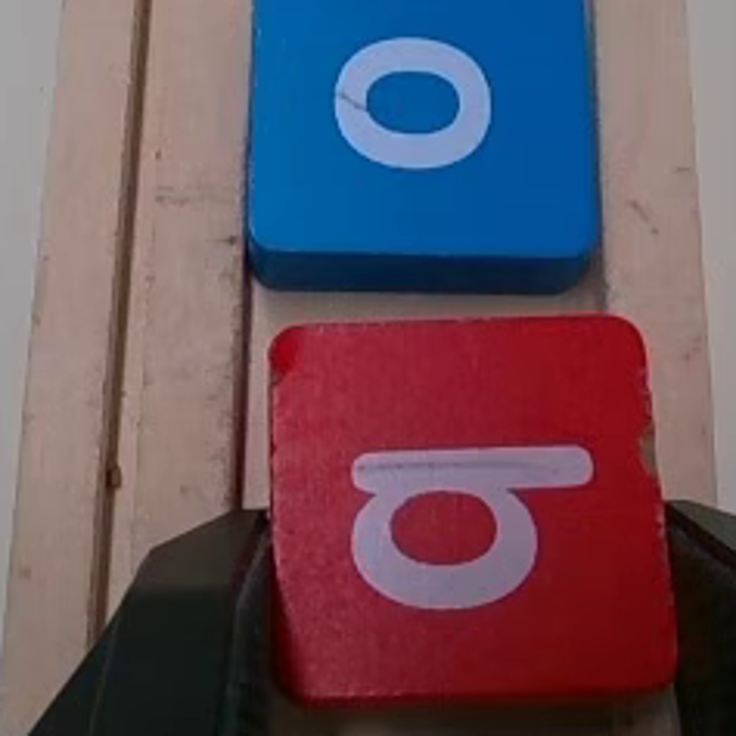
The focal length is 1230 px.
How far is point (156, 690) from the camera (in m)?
0.071
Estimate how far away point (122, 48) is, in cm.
11.8
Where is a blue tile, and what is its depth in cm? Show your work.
Position in the image: (420, 85)
Endpoints: (253, 121), (591, 121)
Size in pixels = 591 - 253 = 338 px
True size: about 3.0 cm
Distance from the camera = focal length * true size / size in pixels = 1230 * 3.0 / 338 = 10.9 cm
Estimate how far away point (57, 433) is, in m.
0.108
